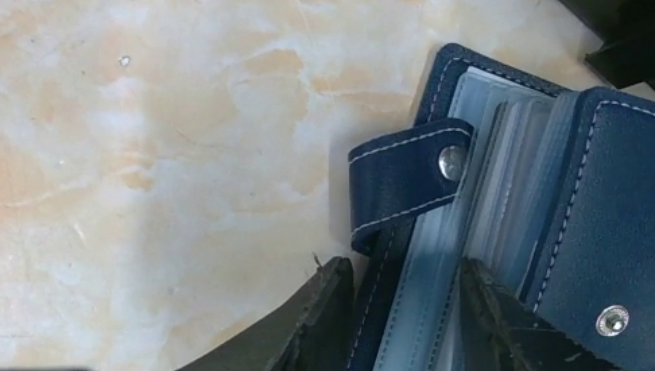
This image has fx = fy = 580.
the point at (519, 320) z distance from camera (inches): 3.8
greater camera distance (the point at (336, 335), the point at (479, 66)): point at (479, 66)
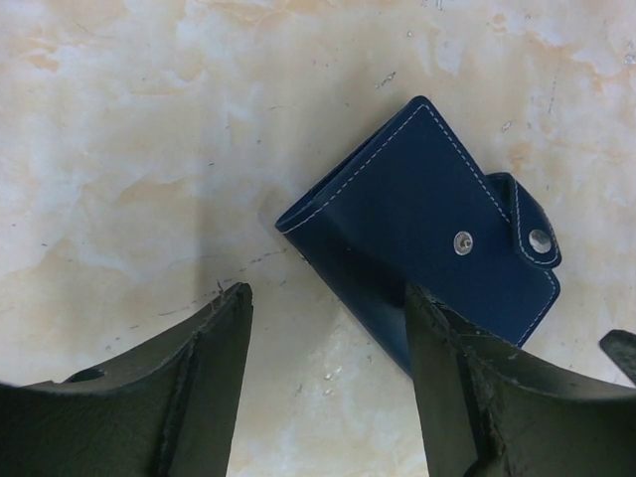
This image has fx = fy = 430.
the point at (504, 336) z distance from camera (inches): 6.6
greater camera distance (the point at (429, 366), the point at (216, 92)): point at (216, 92)
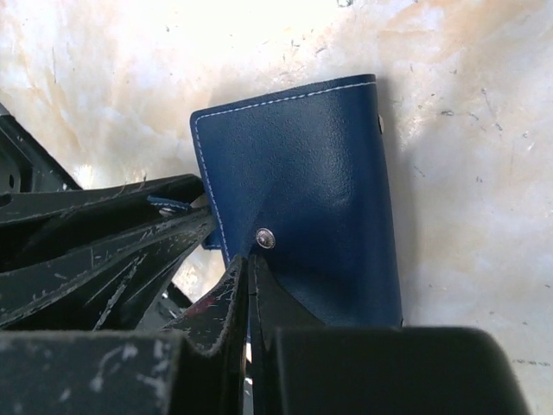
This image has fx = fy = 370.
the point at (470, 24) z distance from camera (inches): 4.2
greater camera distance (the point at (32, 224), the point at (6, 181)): point at (6, 181)
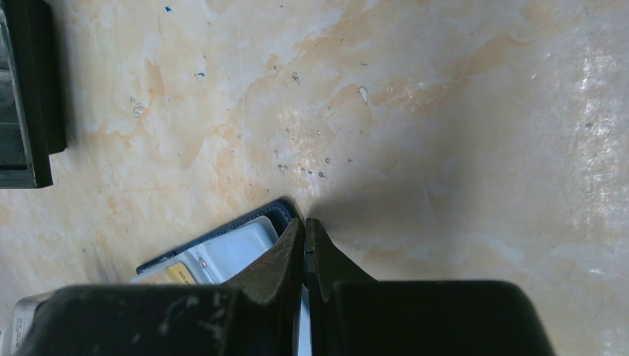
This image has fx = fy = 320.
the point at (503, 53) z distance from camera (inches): 3.8
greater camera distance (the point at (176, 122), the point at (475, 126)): point at (176, 122)
